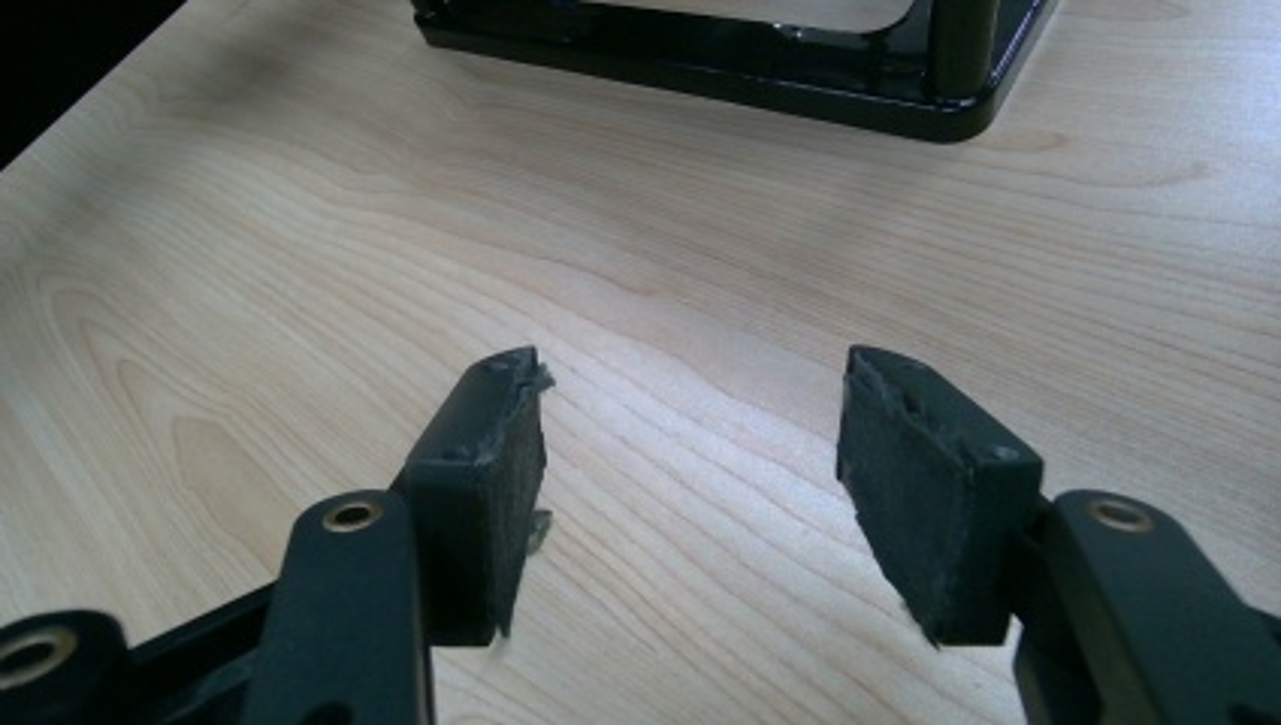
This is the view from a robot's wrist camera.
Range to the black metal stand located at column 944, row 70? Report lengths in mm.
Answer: 187
